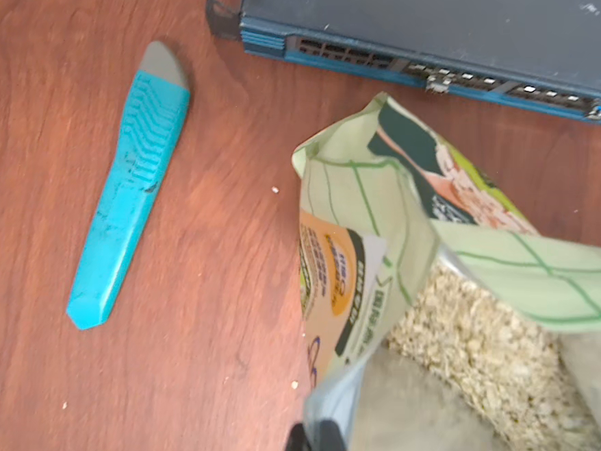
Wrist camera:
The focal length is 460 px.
Prompt: How much jaw opening does the teal cutter require? Answer in a sentence.
Response: The true width of the teal cutter is 1.1 inches.

